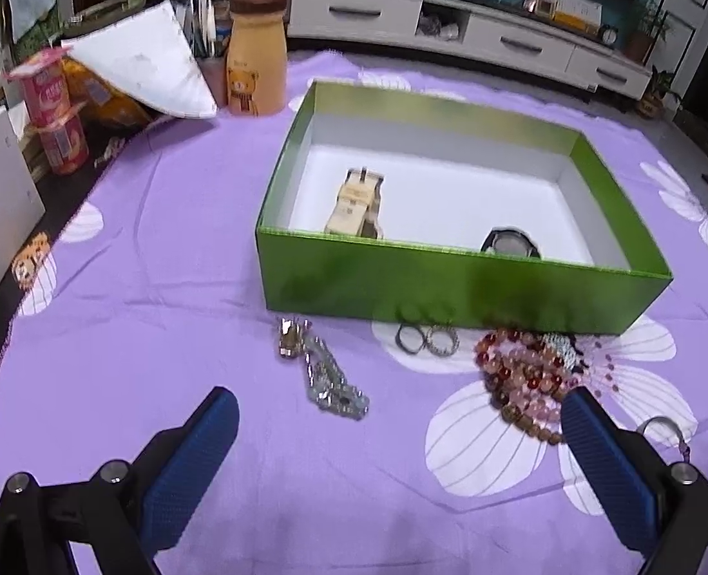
Does the spot at <416, 27> appear closer to the camera than the spot at <444, 362> in this picture? No
I need the actual distance from the spot at <310, 46> to the spot at <478, 22>, not the on-screen one. 817 mm or so.
Out of the spot at <478, 22> and the spot at <269, 129>, which is closer in? Going with the spot at <269, 129>.
When you look at this photo, can you tell me which of the two, the spot at <310, 46> or the spot at <178, 161>, is positioned farther away from the camera that took it? The more distant is the spot at <310, 46>.
What's the depth of the spot at <400, 155> in this frame? The spot at <400, 155> sits about 381 mm away.
